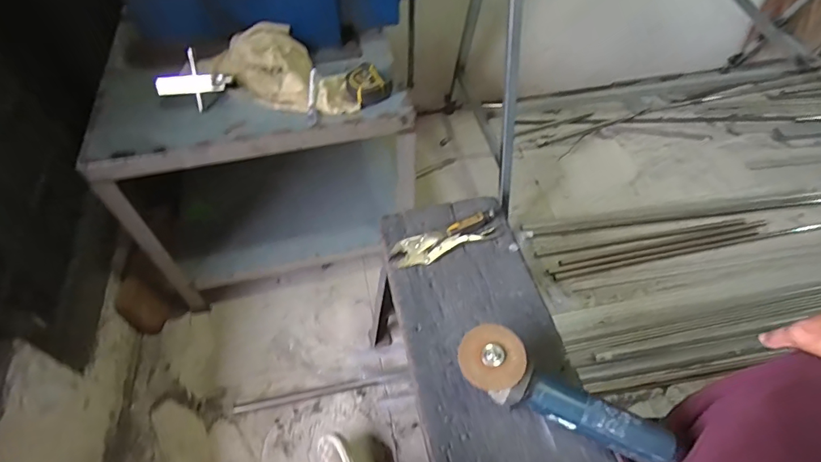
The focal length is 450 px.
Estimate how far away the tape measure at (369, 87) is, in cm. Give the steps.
Edges: (353, 68), (381, 101)
True size across the view ≈ 8.4 cm
Size in pixels = √((381 - 353)² + (101 - 68)²) = 43 px
Depth = focal length · true size / size in pixels = 450 · 8.4 / 43 = 87.9 cm
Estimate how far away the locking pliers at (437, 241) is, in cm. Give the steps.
Edges: (389, 262), (499, 223)
True size across the view ≈ 21.8 cm
Size in pixels = √((499 - 389)² + (262 - 223)²) = 117 px
Depth = focal length · true size / size in pixels = 450 · 21.8 / 117 = 83.8 cm
